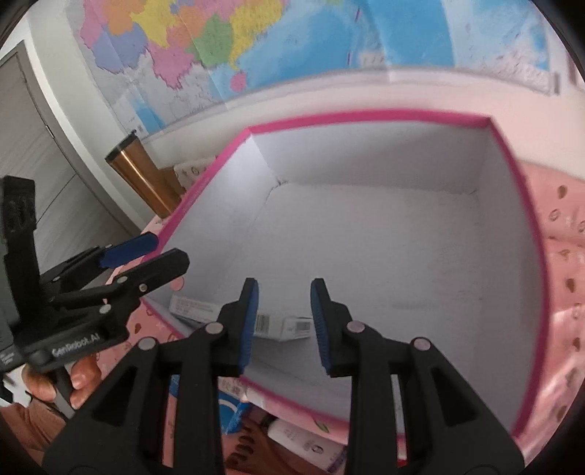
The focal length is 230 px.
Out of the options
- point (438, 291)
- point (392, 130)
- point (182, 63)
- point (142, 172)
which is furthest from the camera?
point (142, 172)

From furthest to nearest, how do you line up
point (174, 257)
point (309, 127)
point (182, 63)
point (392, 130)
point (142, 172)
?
point (142, 172) → point (182, 63) → point (309, 127) → point (392, 130) → point (174, 257)

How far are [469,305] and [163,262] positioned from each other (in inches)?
9.38

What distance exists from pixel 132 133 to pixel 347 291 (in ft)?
1.486

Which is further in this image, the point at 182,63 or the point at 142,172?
the point at 142,172

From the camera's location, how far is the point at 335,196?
0.922 ft

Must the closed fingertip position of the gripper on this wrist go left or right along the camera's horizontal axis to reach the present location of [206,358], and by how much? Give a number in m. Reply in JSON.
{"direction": "left", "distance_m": 0.026}

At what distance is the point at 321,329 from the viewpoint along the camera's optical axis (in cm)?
8.5

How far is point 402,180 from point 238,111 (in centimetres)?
25.4

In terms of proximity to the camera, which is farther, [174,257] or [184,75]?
[184,75]

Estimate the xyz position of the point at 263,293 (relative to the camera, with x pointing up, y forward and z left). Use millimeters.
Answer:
(-68, 236, 22)

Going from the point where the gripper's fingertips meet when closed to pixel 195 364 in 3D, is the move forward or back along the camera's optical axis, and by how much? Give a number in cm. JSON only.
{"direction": "back", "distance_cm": 7.2}

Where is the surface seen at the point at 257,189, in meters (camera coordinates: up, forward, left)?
(0.057, 0.308, 0.037)

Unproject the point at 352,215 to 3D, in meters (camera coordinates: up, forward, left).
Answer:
(0.017, 0.253, -0.079)

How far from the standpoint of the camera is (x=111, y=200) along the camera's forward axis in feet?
3.485

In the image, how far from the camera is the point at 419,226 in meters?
0.207

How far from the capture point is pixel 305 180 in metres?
0.311

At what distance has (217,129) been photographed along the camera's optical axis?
360 mm

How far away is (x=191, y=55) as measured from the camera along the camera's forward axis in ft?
0.807

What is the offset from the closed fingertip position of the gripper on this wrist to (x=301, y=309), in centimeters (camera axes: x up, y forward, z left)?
(-4.0, 7.8, -1.6)

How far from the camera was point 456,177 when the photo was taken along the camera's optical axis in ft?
0.621

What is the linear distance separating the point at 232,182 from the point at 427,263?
234mm

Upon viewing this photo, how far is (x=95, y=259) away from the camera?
5.40 inches

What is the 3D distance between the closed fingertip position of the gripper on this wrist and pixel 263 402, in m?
0.098

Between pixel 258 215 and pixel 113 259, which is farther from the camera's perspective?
pixel 258 215

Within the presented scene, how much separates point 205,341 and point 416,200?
0.820ft

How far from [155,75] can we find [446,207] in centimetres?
51.4
